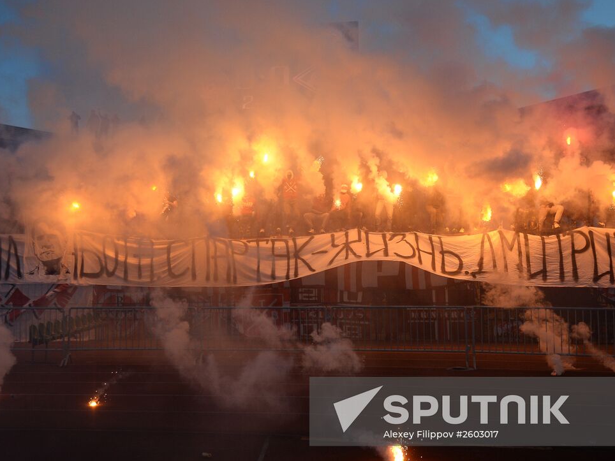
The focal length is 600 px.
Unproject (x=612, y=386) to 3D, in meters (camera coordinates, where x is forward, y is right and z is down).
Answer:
(8.25, 4.06, 2.09)

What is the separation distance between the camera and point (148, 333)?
10134 millimetres

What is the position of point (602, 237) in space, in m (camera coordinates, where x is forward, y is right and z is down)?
(9.83, 4.70, 0.11)

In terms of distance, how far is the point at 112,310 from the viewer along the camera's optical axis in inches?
382

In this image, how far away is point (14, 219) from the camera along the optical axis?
10506 mm

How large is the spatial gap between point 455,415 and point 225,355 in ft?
12.9

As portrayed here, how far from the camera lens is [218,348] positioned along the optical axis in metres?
9.61

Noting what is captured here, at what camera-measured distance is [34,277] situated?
32.9 ft

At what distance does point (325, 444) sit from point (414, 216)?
5.63 metres

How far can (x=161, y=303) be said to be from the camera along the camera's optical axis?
11341 mm

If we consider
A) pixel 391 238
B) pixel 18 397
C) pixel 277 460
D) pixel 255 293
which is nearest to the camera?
pixel 277 460

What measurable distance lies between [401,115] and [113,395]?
696cm

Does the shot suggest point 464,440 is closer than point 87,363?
Yes

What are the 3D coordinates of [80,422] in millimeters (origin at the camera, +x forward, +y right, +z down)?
(7567, -2907, 2460)

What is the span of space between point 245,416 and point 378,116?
20.3 ft

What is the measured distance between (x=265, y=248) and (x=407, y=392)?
3375 mm

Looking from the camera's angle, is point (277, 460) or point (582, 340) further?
point (582, 340)

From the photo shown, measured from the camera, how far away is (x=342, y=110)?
455 inches

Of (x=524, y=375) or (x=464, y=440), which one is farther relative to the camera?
(x=524, y=375)

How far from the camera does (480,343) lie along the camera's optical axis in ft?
34.9

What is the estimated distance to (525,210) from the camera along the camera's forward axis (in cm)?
1101

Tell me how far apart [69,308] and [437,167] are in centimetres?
695

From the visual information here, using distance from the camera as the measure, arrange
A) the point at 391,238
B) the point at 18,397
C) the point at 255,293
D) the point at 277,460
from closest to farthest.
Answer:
the point at 277,460 → the point at 18,397 → the point at 391,238 → the point at 255,293
